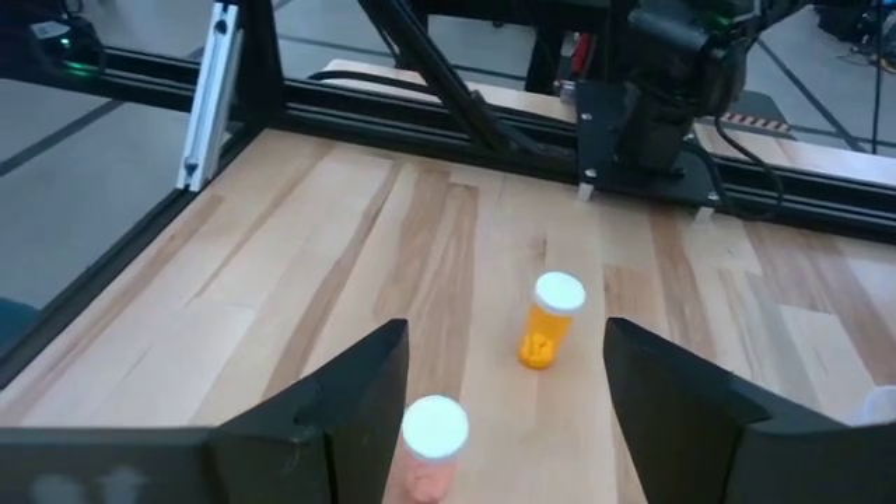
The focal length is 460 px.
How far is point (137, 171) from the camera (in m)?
1.655
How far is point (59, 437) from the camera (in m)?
0.038
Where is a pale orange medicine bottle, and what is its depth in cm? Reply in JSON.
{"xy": [557, 301], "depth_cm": 23.5}
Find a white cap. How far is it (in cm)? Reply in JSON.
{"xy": [434, 424], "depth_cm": 18.0}
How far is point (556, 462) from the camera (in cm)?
23.5
